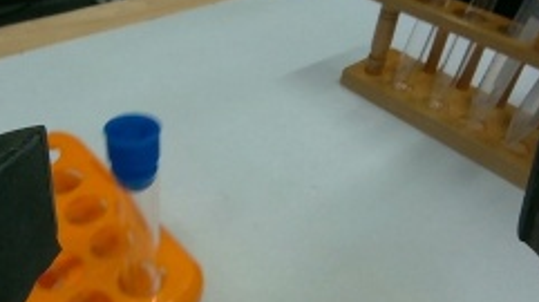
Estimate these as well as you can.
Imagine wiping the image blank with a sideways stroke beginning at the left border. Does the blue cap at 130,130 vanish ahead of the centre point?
yes
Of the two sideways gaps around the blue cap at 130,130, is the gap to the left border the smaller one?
yes
